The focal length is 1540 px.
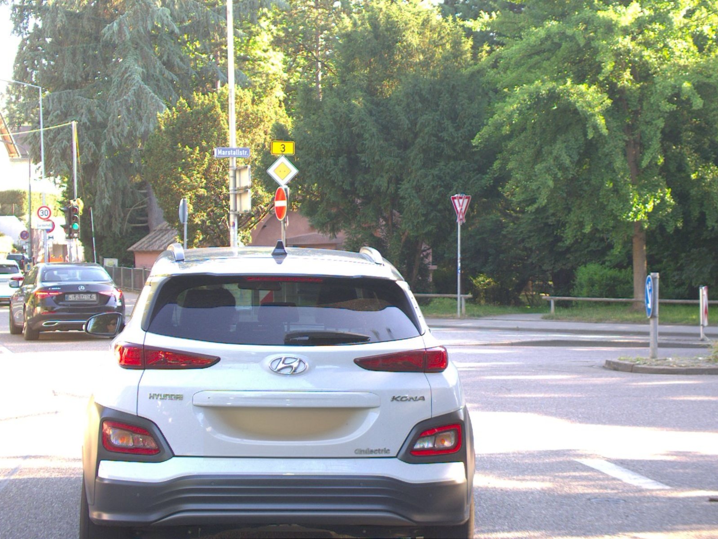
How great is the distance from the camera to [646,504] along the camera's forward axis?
32.1 ft

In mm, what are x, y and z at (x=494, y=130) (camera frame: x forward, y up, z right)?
(40248, 3597, 3537)

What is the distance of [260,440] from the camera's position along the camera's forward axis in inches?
247

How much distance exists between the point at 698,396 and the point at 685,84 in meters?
20.8

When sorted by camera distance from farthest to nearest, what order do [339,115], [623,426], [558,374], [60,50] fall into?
1. [60,50]
2. [339,115]
3. [558,374]
4. [623,426]

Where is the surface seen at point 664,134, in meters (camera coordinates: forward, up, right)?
(39.11, 3.39, 7.77)

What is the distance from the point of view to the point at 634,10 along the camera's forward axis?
3851cm

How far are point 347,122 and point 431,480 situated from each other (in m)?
35.5

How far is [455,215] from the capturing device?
1623 inches

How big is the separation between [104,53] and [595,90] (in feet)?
115

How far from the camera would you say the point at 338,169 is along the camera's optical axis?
4178 cm

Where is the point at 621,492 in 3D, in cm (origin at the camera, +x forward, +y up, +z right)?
(1029, -148, 176)

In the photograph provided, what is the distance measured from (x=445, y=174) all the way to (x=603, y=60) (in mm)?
4952

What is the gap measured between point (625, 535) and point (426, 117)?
32203 mm

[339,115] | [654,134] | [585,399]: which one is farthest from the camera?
[339,115]

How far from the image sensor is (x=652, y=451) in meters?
12.7

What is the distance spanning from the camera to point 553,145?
130ft

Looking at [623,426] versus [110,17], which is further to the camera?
[110,17]

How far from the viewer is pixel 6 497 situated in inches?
373

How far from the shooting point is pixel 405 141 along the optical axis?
135 ft

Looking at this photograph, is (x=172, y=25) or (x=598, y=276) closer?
(x=598, y=276)

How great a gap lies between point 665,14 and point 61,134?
3390 cm

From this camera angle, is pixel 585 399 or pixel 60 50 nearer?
pixel 585 399
